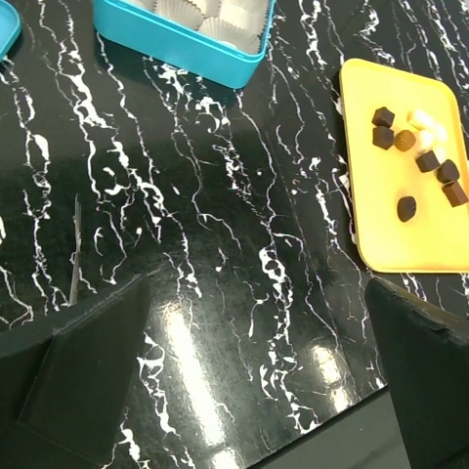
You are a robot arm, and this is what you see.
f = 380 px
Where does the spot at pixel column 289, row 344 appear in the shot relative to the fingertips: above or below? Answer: Below.
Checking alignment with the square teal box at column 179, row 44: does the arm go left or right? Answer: Left.
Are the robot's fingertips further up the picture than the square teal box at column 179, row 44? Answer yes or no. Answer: No.
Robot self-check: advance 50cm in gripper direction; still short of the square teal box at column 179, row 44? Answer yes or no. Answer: No.
